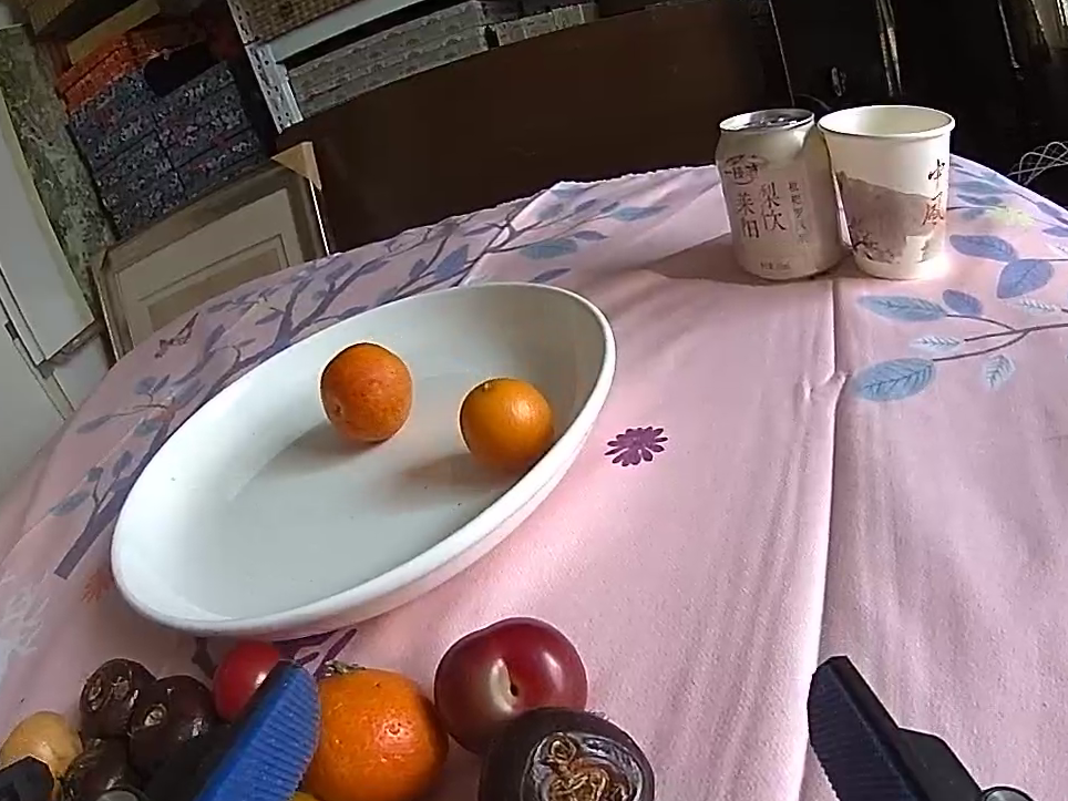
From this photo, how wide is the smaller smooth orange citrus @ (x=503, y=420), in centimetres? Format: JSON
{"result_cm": 3.7}
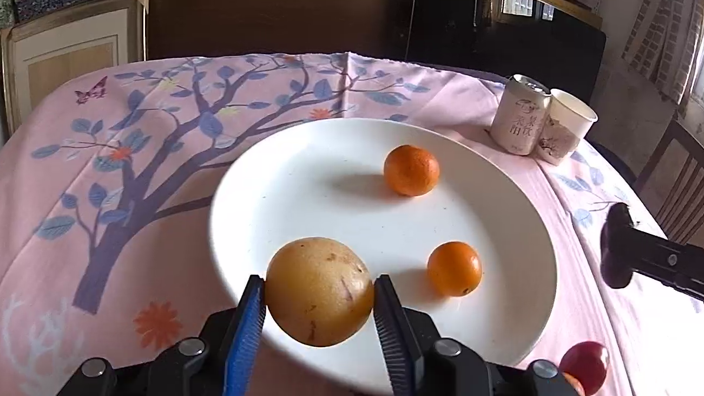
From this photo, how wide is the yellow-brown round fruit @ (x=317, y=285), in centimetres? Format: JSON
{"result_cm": 4.1}
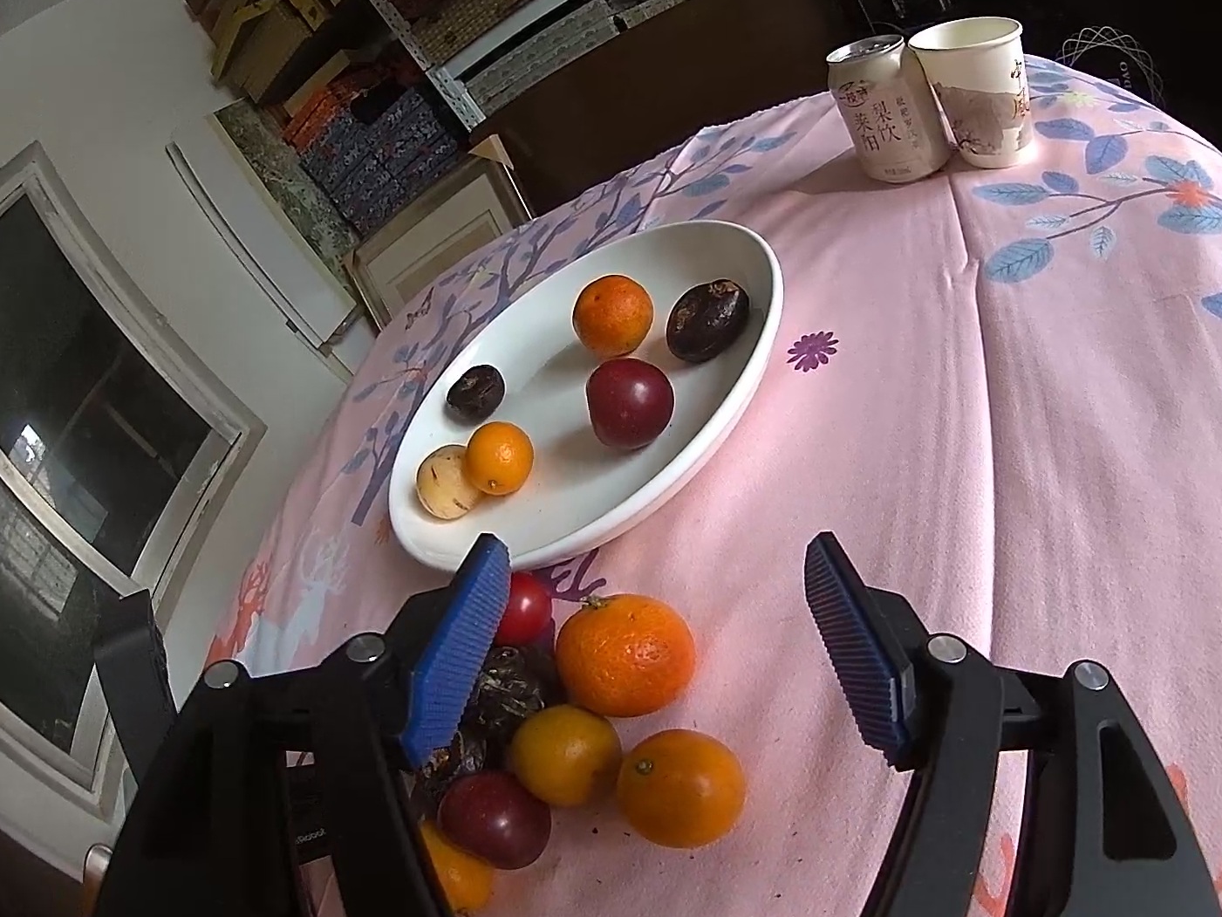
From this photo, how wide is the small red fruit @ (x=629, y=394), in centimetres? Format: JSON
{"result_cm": 3.8}
